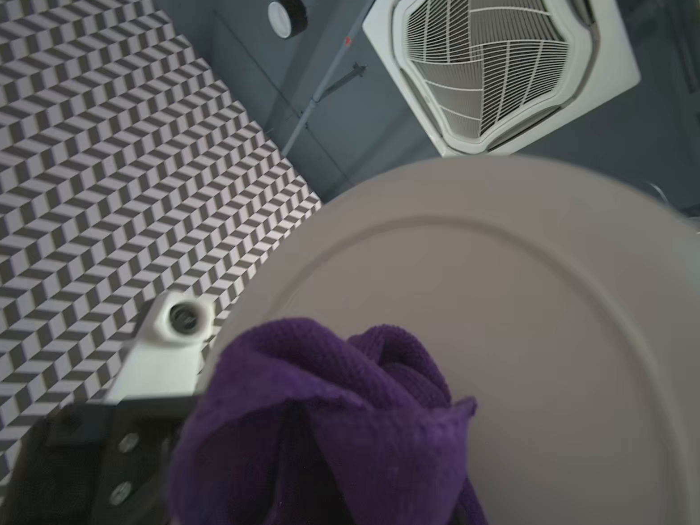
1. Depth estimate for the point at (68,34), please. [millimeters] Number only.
603
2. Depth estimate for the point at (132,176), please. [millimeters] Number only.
618
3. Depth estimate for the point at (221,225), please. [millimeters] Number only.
688
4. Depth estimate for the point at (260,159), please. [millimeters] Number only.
753
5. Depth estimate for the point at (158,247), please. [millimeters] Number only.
621
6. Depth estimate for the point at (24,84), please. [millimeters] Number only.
561
